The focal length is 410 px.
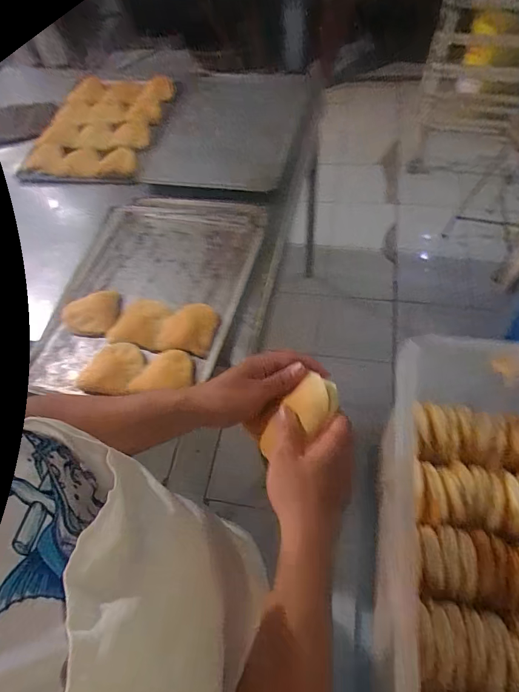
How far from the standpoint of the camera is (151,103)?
1126 mm

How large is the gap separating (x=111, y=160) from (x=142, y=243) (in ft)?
1.046

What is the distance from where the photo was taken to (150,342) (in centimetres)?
71.3

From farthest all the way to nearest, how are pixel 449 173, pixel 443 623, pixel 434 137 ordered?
pixel 434 137
pixel 449 173
pixel 443 623

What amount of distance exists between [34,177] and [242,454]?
1.019m

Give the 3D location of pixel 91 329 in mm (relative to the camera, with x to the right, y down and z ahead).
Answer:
(-308, -29, 747)

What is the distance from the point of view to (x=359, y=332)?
1.756m

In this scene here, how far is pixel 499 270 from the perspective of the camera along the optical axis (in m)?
1.719

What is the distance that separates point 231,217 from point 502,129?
1958 mm

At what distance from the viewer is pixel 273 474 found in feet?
1.222

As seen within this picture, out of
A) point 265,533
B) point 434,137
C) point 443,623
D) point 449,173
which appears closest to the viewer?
point 443,623

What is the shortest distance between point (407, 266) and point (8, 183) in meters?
1.583

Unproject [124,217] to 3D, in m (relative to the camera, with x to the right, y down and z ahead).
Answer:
(-0.307, -0.292, 0.927)

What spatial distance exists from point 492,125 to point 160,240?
206.6 cm

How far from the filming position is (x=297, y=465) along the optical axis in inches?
14.39

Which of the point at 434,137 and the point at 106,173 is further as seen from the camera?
the point at 434,137

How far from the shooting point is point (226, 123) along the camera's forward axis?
1.212 meters

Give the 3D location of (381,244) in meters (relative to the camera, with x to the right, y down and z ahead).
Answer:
(0.606, -0.503, 2.020)

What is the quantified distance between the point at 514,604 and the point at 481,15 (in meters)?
2.201

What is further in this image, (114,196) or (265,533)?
(265,533)

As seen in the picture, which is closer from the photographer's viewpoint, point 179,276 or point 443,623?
point 443,623

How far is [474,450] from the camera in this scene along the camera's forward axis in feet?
2.089

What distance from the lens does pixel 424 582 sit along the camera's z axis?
572 mm
